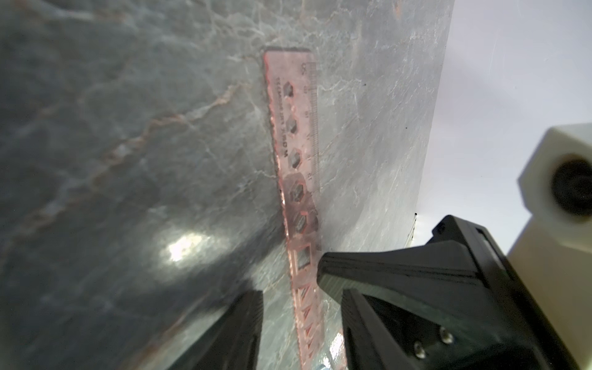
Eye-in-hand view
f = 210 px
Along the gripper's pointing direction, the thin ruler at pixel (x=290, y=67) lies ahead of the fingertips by 1.4 in.
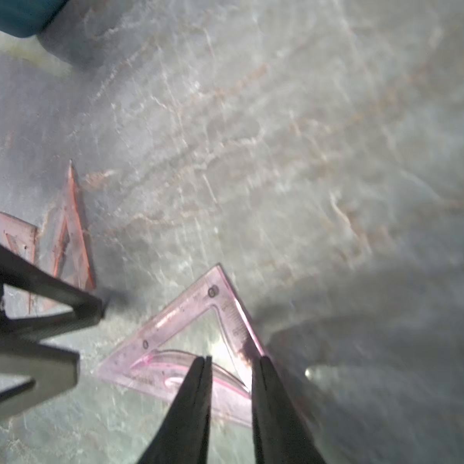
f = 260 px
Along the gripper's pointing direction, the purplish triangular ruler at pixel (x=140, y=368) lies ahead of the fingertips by 1.3 in.
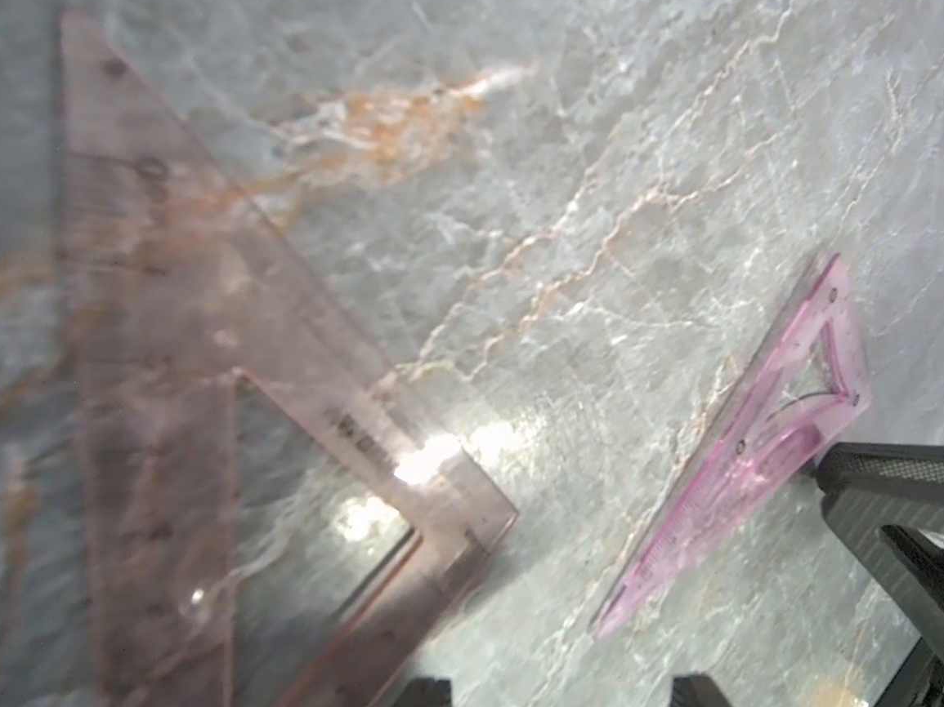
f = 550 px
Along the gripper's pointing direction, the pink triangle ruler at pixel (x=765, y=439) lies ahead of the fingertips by 2.9 in.
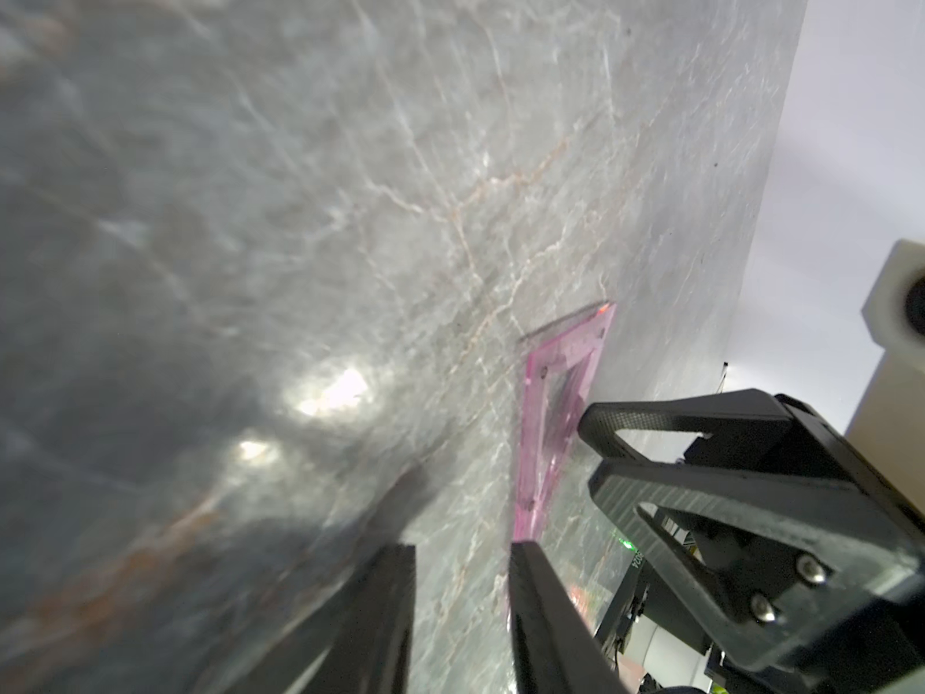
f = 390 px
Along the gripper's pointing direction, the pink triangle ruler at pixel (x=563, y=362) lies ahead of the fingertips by 2.3 in.
